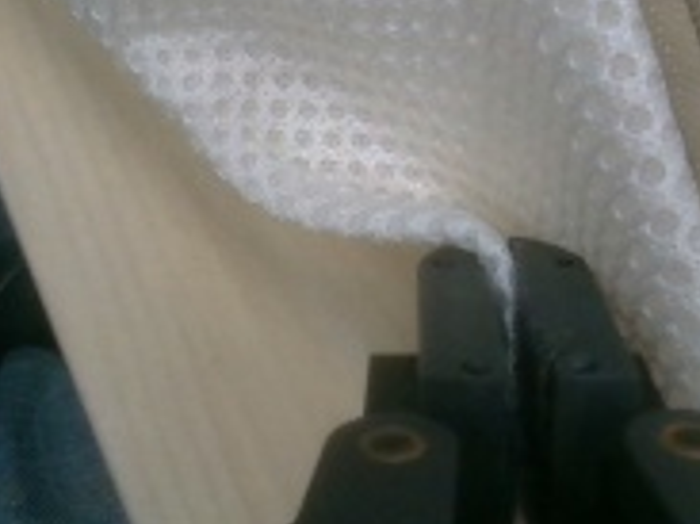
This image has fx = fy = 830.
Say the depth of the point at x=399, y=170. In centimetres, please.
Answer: Approximately 10.0 centimetres.
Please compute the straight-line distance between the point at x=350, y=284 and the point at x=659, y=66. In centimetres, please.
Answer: Roughly 4.5 centimetres.
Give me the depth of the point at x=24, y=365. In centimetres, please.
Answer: Around 20.1 centimetres.
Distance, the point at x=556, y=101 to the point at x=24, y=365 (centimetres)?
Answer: They're about 15.3 centimetres apart.
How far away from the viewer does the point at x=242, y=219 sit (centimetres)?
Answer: The depth is 10.8 centimetres.
